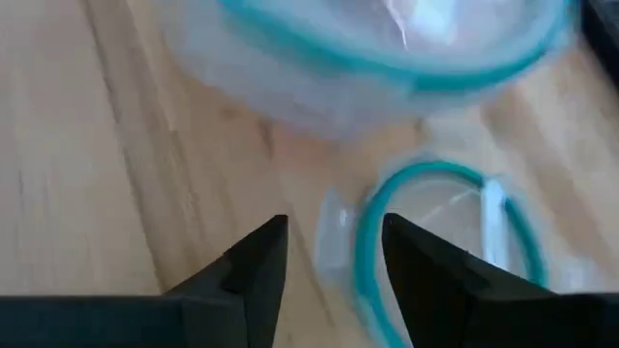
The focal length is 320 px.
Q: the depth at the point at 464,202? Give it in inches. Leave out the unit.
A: 6.5
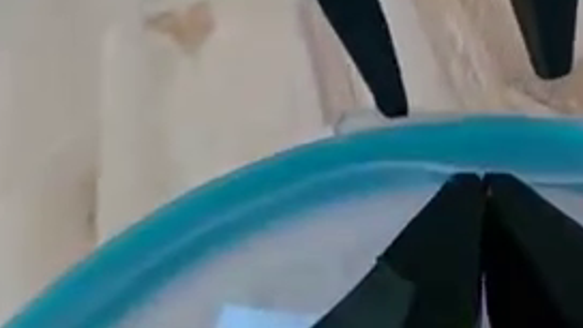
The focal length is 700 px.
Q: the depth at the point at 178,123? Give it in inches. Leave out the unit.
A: 6.5
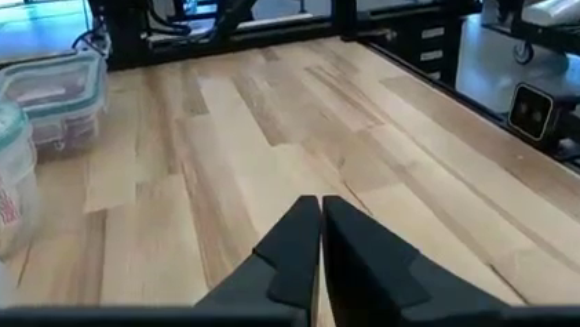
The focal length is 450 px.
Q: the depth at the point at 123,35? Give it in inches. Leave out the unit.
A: 26.8
